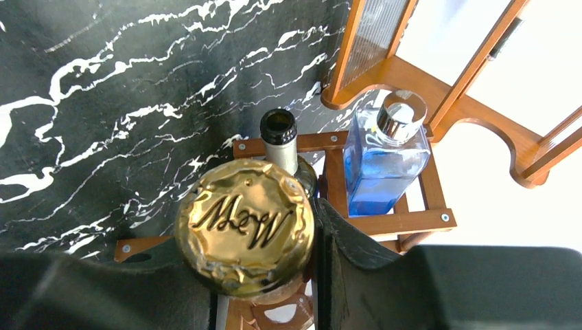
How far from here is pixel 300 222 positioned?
7.4cm

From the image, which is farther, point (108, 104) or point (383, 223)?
point (383, 223)

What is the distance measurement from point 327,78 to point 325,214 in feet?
1.15

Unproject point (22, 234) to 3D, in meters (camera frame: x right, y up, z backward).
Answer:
(-0.187, -0.046, -0.205)

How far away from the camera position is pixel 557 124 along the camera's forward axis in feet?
1.35

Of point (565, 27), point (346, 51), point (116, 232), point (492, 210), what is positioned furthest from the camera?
point (492, 210)

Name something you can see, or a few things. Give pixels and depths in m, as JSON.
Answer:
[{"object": "reddish-brown wine rack", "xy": [398, 223], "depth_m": 0.300}, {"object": "blue bottle", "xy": [384, 161], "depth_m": 0.272}, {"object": "gold foil cap", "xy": [245, 225], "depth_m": 0.072}]

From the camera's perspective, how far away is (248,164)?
0.08m

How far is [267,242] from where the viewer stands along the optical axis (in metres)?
0.07

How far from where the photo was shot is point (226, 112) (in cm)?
29.8

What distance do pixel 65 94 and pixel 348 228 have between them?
0.582 feet

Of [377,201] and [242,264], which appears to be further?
[377,201]

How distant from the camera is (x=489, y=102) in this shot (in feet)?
1.90

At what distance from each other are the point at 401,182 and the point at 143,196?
0.819ft

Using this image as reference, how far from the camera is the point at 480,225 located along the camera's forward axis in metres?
0.68

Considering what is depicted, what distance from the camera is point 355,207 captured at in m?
0.35

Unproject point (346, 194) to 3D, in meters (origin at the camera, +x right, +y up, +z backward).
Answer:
(0.060, -0.029, -0.325)

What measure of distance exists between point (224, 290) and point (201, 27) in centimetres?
20.0
